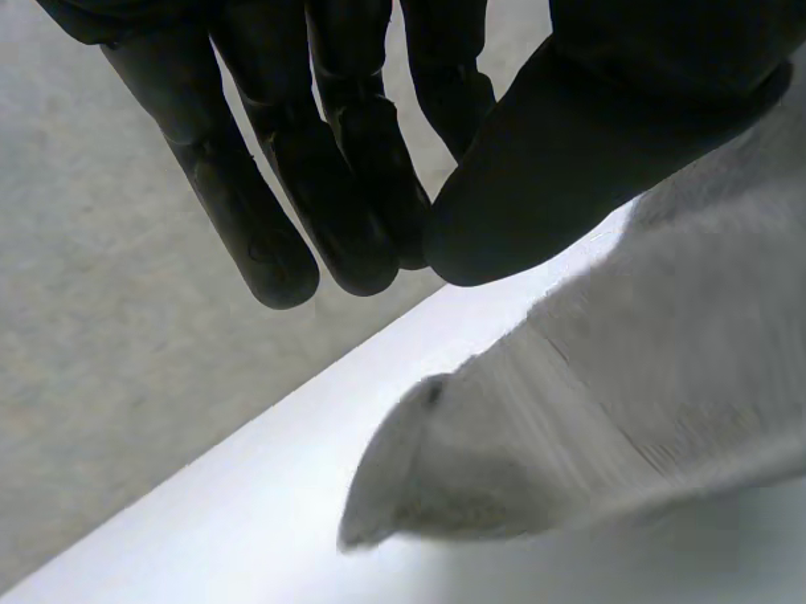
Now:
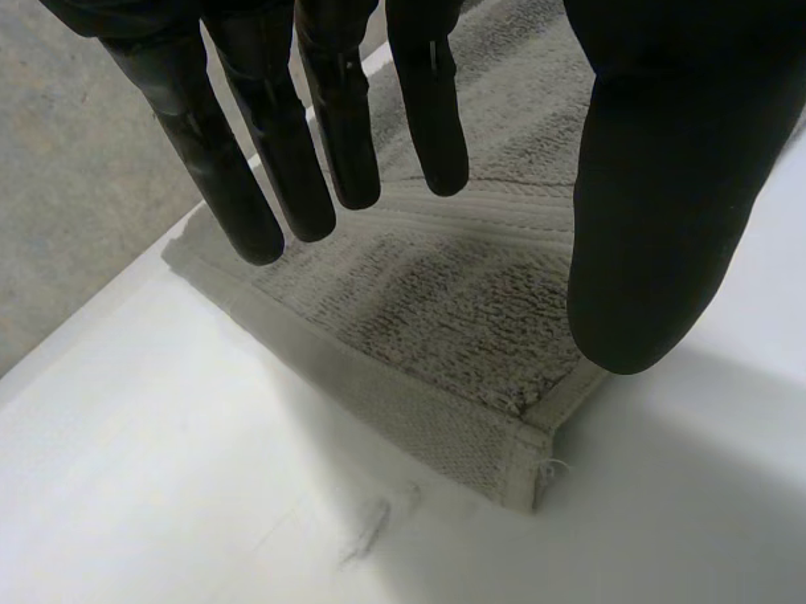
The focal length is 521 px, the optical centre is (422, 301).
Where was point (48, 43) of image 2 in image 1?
[62, 339]
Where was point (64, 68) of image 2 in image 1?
[69, 360]
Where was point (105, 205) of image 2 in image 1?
[70, 484]
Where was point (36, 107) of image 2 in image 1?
[32, 394]
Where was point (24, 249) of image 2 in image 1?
out of view
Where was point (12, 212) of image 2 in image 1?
out of view
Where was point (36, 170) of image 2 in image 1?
[12, 450]
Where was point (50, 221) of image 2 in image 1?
[9, 501]
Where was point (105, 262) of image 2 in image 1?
[52, 542]
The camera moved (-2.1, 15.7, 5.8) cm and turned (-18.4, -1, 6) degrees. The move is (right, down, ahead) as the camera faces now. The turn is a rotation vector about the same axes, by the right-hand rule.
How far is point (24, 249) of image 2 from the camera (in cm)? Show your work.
In image 1: out of view, so can't triangulate
Estimated depth ≈ 54.5 cm
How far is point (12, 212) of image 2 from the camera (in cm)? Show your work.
In image 1: out of view, so can't triangulate
Estimated depth ≈ 53.2 cm
